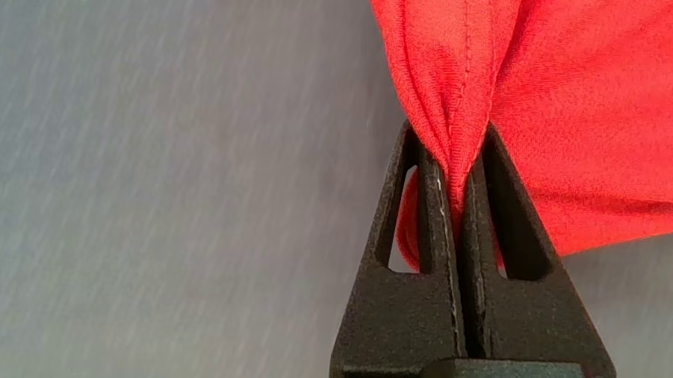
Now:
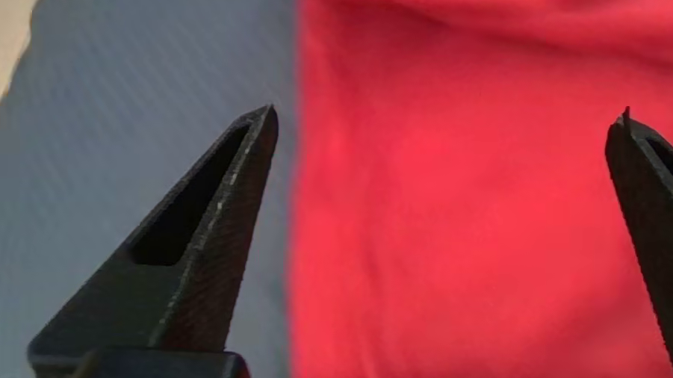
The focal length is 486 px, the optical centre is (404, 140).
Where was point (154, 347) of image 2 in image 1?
on the gripper
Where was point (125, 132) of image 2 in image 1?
[3, 224]
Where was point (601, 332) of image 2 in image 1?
out of view
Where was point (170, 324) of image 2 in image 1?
on the gripper
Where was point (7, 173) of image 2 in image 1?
out of view
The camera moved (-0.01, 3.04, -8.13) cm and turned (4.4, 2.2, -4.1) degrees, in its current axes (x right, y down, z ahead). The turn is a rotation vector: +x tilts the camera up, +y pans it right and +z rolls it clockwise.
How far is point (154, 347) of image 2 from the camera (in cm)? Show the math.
In image 1: it moves with the camera, so can't triangulate
Estimated depth ≈ 6.5 cm
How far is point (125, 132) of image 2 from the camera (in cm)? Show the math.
In image 1: (3, 224)
Lens distortion: small
Corrected for the turn = (3, 224) rotated by (-4.4, -2.2, 4.1) degrees = (-42, 235)
Shift in x = -42 − 125 = -167 px
Pixels from centre = -42 − 404 = -446 px
Depth = (focal length × move right − pixels from centre × move ahead) / shift = (486 × (-0.01) − (-446) × (-8.13)) / (-167) = (-4.86 − 3625.98) / (-167) = -3630.84 / (-167) = 21.7 cm
